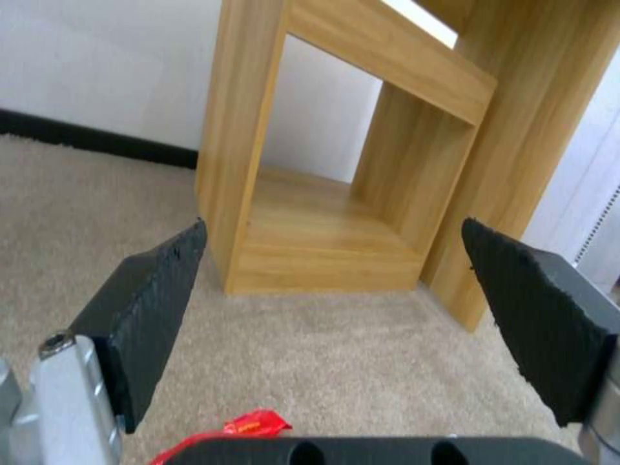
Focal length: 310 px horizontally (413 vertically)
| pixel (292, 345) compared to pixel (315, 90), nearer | pixel (292, 345) |
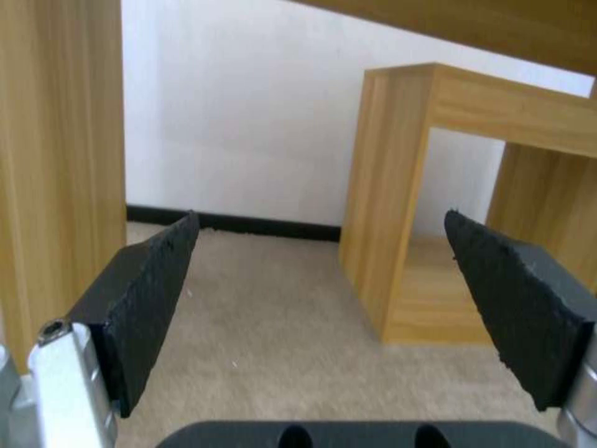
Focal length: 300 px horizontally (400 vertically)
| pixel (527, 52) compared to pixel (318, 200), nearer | pixel (527, 52) |
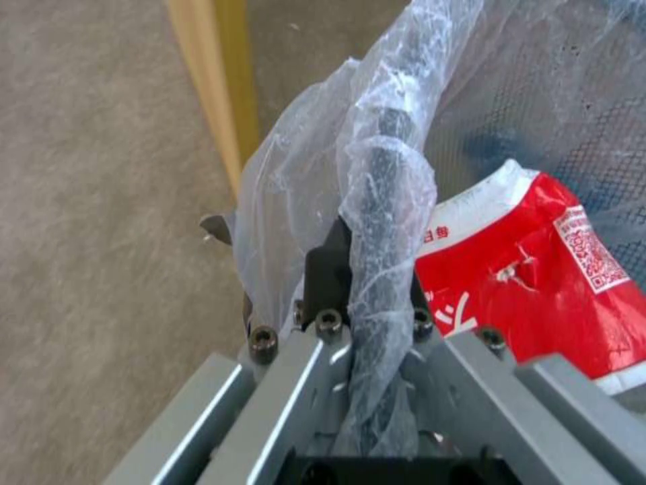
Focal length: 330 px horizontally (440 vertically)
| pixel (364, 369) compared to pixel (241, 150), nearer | pixel (364, 369) |
